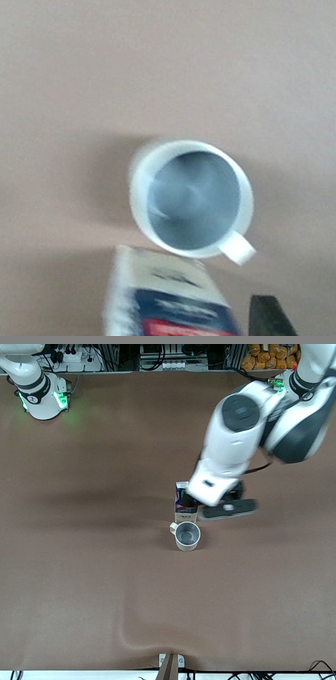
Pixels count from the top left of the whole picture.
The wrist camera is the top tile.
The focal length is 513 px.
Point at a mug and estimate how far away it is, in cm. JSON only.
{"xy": [193, 198], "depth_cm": 45.5}
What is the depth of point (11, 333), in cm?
45.7
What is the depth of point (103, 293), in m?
0.458
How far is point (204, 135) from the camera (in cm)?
45.5
